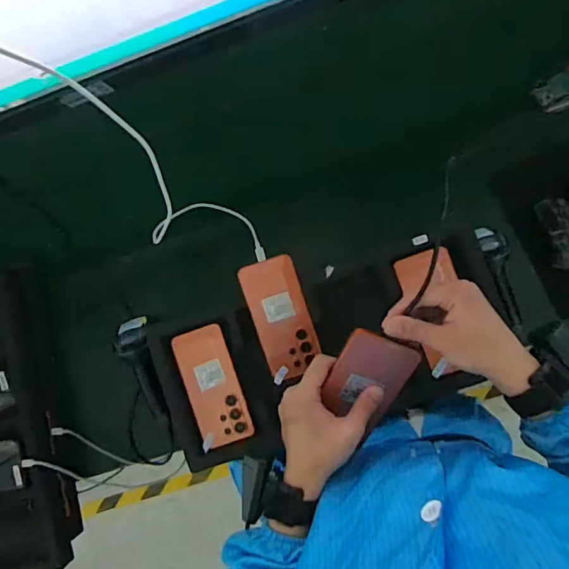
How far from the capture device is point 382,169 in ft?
2.135

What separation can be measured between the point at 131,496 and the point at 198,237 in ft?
3.694

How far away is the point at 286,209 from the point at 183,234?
0.781 ft

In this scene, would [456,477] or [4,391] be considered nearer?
[456,477]

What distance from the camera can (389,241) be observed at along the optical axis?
654 millimetres

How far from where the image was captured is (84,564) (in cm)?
147.7

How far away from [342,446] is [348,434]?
13 millimetres

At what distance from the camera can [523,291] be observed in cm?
74.3

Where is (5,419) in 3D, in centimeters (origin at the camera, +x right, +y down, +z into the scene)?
(-46.3, 22.4, 77.4)

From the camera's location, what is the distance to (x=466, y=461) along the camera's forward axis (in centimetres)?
41.4

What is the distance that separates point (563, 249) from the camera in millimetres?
725

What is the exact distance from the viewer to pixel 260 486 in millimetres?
492

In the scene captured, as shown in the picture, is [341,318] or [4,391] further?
[4,391]

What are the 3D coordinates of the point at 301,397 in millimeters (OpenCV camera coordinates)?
(17, 114, 471)

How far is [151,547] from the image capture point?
1.437 meters

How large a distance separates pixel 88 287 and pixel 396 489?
61.4cm

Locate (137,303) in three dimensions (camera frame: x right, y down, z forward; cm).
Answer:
(-26.0, 3.3, 82.6)

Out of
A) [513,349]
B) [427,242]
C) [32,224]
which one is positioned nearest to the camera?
[513,349]

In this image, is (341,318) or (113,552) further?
(113,552)

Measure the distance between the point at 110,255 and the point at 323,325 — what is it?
39.7 centimetres

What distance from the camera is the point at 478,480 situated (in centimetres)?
38.0

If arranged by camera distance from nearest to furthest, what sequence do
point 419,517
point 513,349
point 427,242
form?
point 419,517
point 513,349
point 427,242

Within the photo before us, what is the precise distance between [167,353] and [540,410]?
0.486 meters
